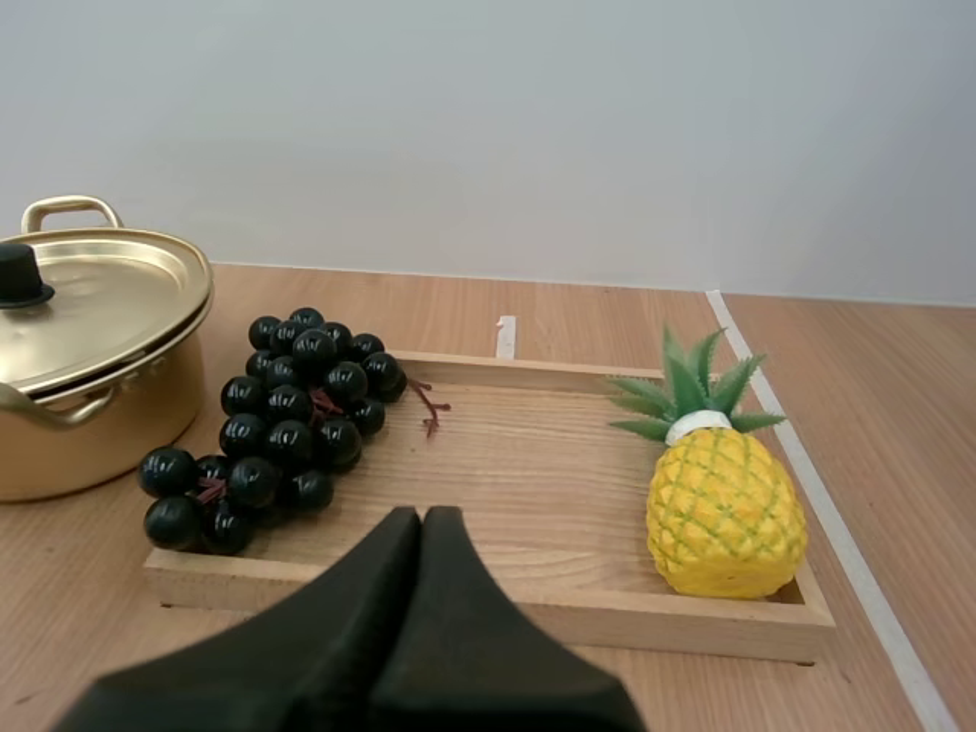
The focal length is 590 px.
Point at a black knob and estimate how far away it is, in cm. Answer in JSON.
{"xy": [22, 285], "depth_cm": 27.4}
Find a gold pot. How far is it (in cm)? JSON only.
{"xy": [99, 359], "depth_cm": 24.9}
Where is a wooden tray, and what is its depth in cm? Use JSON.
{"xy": [546, 481], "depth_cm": 29.2}
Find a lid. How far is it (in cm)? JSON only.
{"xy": [127, 285], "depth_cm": 30.5}
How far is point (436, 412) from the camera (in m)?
0.332
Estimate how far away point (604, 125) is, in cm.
41.0
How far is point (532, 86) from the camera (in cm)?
39.8
